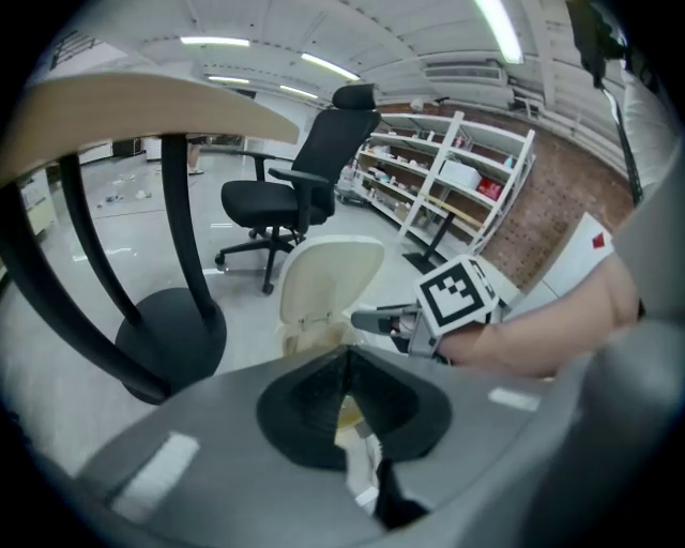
The distance from the camera to point (195, 249) is 16 inches.
Measured point to point, point (422, 255) and point (353, 147) are 62 inches apart.
Point (255, 265) is at a depth of 36 inches.
The estimated depth of point (232, 354) from the camera is 20 inches.
Point (422, 255) appears at a camera distance of 73 inches.
